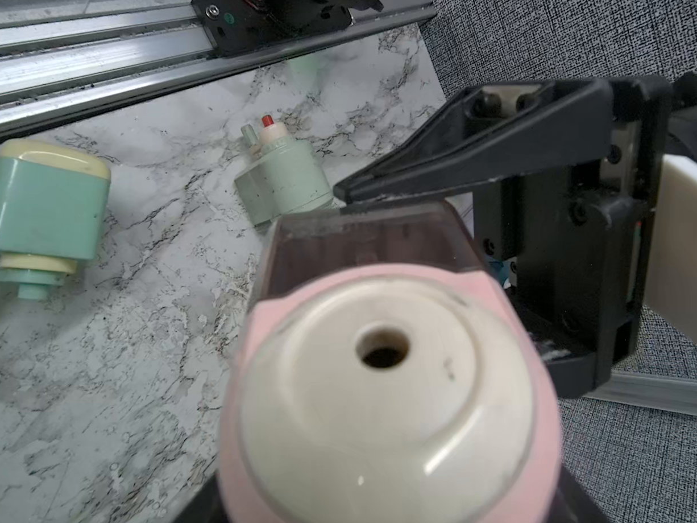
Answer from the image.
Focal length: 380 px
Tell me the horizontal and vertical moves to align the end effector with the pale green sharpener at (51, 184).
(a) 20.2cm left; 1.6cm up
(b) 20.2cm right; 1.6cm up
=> a
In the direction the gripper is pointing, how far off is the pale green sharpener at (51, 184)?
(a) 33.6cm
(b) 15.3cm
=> b
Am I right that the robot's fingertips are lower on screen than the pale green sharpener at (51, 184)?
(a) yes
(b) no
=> a
